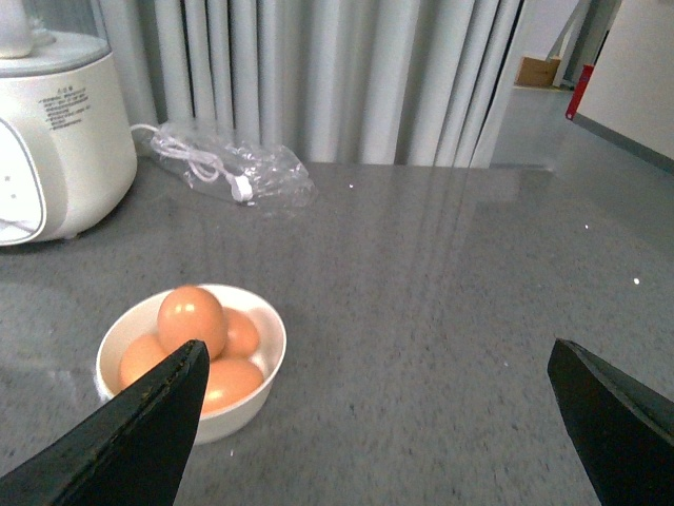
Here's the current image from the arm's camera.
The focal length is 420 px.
Input: In this wrist-cam shot, is the white appliance @ [66, 142] right of the fingers? Write 1 for yes and 0 for no.
Output: 0
Input: The egg @ [191, 311] closer than 10 centimetres to the fingertips? Write 1 for yes and 0 for no.
Output: 0
Input: How big is the sideways gap from the hand to the white bowl @ [139, 320], and which way? Roughly is fine. Write numbers in words.
Output: Fifteen centimetres to the left
Input: By how much should the gripper move forward to bring its tips level with the white appliance @ [66, 142]? Roughly is fine. Write numbers in words.
Output: Thirty centimetres
Input: How far does the hand need to go straight ahead to be even with the white bowl @ [139, 320]? Roughly is fine. Write numbers in words.
Output: Sixteen centimetres
